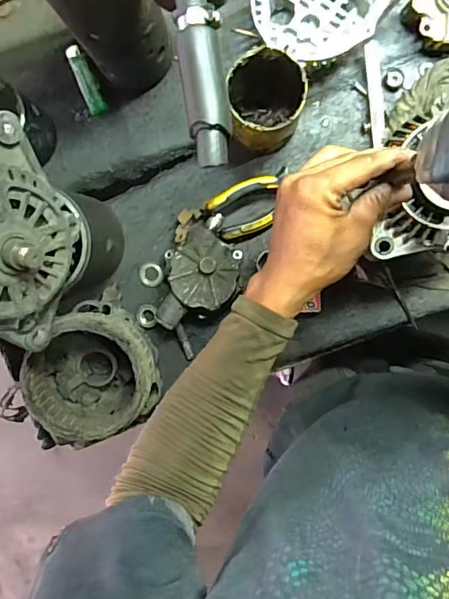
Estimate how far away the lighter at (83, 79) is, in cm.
53.2
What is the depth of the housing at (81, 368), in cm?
50.1
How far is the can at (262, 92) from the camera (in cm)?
47.2
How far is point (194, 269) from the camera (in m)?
0.501
